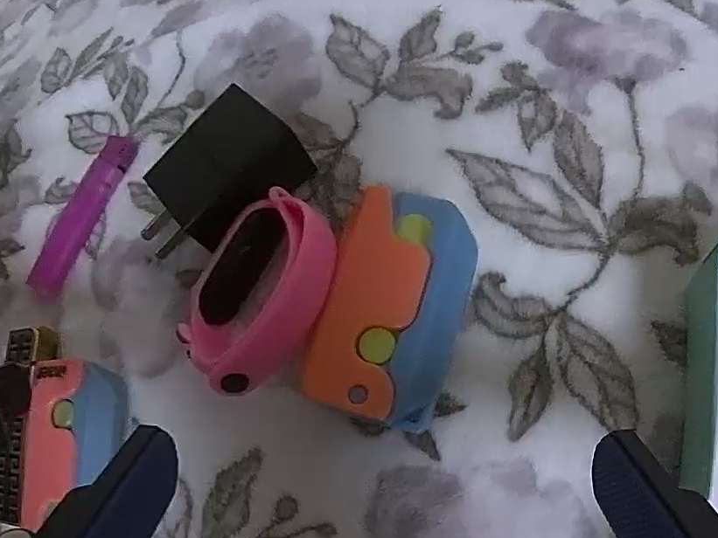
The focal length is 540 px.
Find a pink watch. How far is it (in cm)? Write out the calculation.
Pixel: (237, 349)
Opposite edges: (209, 383), (311, 207)
Size in the image = √((311 - 209)² + (383 - 207)²) = 203 px
Actual size ≈ 6.0 cm
Depth = focal length · actual size / size in the image = 540 · 6.0 / 203 = 16.0 cm
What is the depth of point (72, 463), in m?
0.15
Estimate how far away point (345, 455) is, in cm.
15.7
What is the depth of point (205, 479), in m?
0.16
